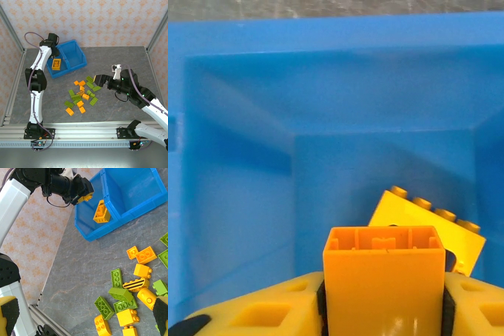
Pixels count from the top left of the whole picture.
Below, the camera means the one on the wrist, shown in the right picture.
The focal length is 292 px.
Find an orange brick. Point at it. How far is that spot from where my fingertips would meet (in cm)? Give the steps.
Where the fingertips would meet: pixel (383, 286), depth ≈ 9.4 cm
Orange brick: pixel (383, 273), depth ≈ 7.7 cm
Ahead = object depth − fingertip depth = 7.7 − 9.4 = -1.7 cm
Right of the fingertips ≈ 0.0 cm
Down from the fingertips ≈ -0.9 cm
Distance = √(ahead² + right² + down²) = √((-1.7)² + 0.0² + (-0.9)²) = 1.9 cm
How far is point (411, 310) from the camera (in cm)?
7.9
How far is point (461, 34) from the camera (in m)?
0.093
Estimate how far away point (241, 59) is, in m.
0.095
